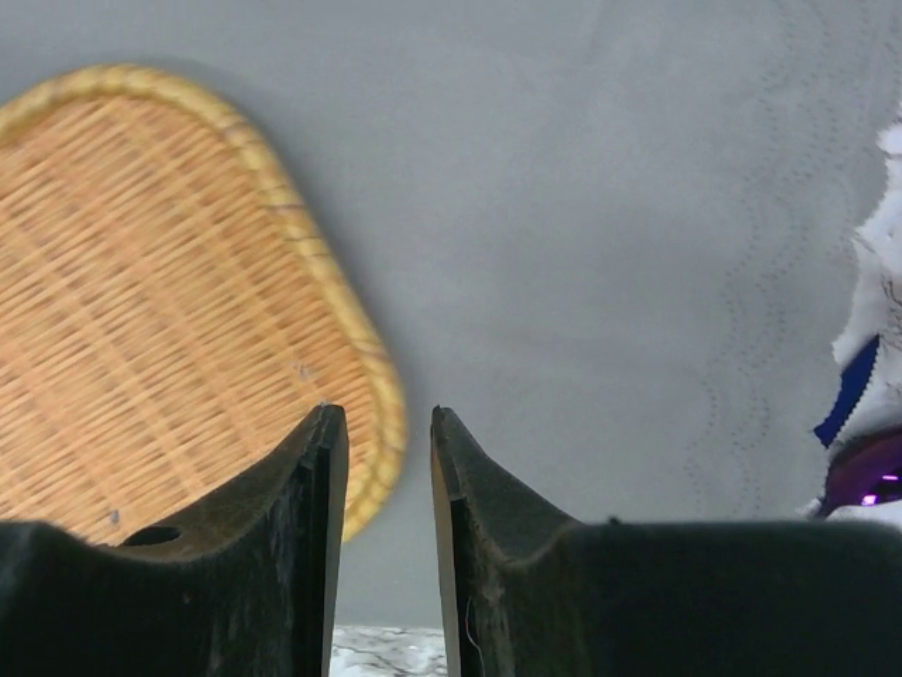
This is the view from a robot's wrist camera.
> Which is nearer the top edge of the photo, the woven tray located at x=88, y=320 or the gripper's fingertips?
the woven tray located at x=88, y=320
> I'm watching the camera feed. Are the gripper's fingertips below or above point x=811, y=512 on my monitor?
above
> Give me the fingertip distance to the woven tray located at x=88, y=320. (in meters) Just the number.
0.151
